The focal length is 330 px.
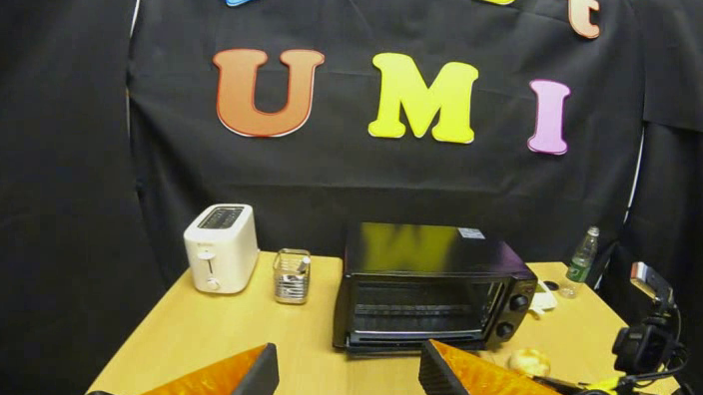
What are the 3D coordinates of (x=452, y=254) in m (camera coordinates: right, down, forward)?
(0.165, 0.105, 0.491)

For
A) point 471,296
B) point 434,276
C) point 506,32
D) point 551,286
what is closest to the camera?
point 434,276

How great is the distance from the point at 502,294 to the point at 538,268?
460 mm

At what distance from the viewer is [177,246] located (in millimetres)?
871

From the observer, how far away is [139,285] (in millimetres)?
790

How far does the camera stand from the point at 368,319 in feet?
1.630

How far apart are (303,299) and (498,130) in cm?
76.3

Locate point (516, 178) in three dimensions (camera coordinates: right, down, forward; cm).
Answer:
(51.4, -7.5, 90.0)

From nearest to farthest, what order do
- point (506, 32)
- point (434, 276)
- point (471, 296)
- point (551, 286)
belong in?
point (434, 276) < point (471, 296) < point (551, 286) < point (506, 32)

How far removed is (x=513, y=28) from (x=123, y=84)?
116.9 cm

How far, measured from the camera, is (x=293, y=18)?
757mm

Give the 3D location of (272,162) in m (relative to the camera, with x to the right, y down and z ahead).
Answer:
(-0.215, -0.111, 0.843)

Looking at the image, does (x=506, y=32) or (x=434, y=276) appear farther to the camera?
(x=506, y=32)

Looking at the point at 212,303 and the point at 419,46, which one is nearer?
the point at 212,303

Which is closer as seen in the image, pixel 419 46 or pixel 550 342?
pixel 550 342

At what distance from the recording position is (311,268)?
74.0 centimetres

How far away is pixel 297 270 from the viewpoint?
0.588 meters

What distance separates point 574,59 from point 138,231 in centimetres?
151.7

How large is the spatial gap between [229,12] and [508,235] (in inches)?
45.36

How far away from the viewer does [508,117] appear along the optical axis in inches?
33.92

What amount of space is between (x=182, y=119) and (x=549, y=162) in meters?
1.114

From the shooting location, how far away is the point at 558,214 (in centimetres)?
91.1

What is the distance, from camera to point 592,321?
0.512 meters
